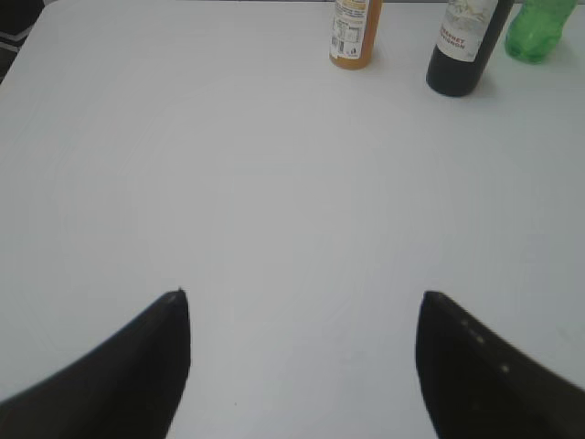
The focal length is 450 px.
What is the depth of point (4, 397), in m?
0.295
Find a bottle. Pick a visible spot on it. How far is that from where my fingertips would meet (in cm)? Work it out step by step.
Where the fingertips would meet: pixel (303, 327), depth: about 12.0 cm
Bottle: pixel (472, 25), depth: about 44.6 cm
Forward = object depth - fingertip depth = 44.6 - 12.0 = 32.6 cm
Right of the fingertips: about 17.2 cm
Down from the fingertips: about -21.1 cm
Straight-line distance = sqrt(forward^2 + right^2 + down^2) = sqrt(32.6^2 + 17.2^2 + (-21.1)^2) = 42.5 cm
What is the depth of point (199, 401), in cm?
30.2
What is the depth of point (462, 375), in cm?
9.1
